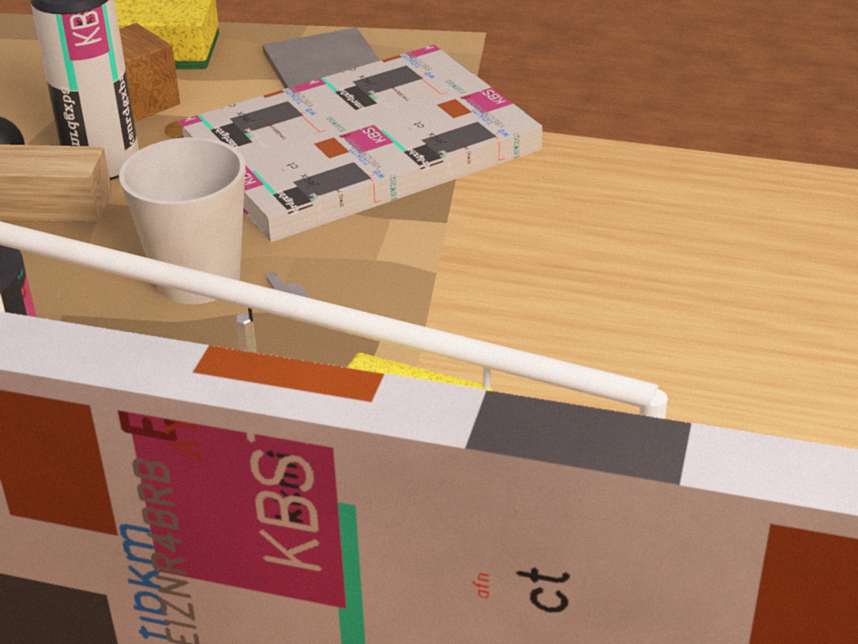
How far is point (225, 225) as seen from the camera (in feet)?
2.84

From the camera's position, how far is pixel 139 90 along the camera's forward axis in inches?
41.93

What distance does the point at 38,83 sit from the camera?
3.695ft

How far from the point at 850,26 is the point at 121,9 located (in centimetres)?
178.7

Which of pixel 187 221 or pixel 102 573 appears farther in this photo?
pixel 187 221

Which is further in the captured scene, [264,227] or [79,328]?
[264,227]

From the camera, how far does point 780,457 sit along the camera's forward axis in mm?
309

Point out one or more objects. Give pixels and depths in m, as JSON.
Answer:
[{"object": "book", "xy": [365, 138], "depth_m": 1.013}, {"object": "tile", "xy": [318, 55], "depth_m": 1.137}]

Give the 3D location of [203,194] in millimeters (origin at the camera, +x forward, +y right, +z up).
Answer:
(914, -142, 80)

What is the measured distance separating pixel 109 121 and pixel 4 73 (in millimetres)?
205

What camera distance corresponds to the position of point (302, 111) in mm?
1045

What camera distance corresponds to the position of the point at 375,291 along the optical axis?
905 millimetres

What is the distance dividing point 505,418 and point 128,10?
0.89m

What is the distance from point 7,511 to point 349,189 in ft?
2.00

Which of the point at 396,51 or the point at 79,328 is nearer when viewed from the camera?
the point at 79,328

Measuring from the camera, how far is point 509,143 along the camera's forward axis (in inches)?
39.96

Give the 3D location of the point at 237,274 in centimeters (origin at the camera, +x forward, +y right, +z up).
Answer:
(90.7, -12.0, 3.0)

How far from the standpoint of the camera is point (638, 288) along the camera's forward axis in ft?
2.96
